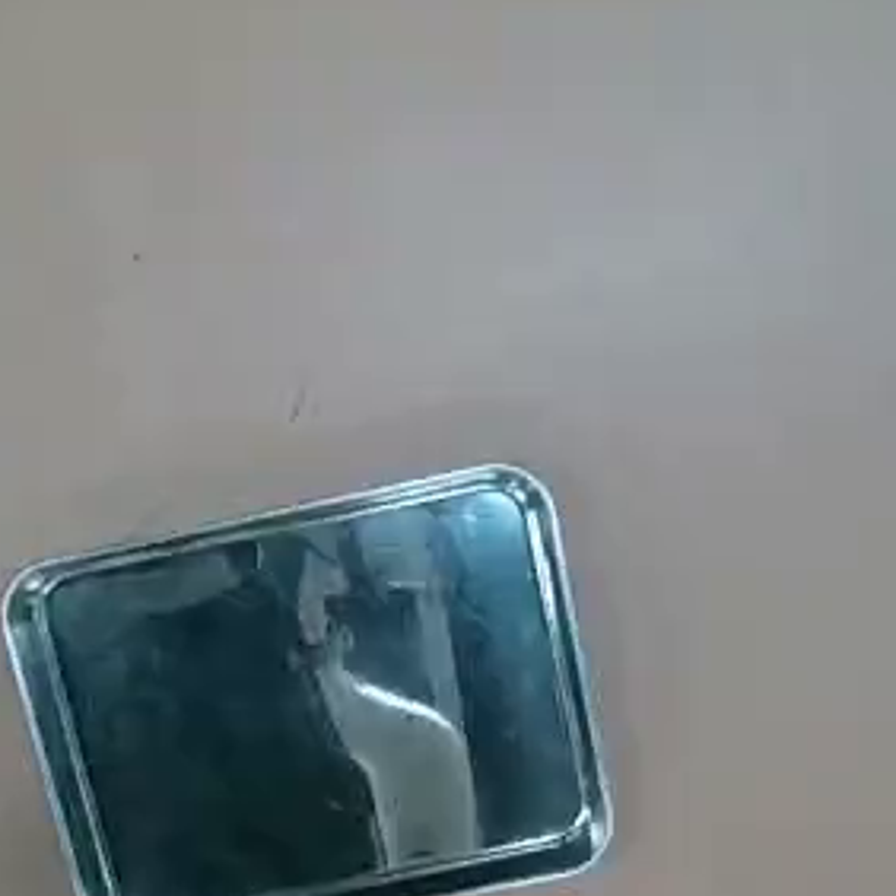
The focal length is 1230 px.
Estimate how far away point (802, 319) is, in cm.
57.5
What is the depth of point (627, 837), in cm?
61.7
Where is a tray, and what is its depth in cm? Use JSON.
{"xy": [306, 713], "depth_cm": 59.7}
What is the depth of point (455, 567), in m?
0.59
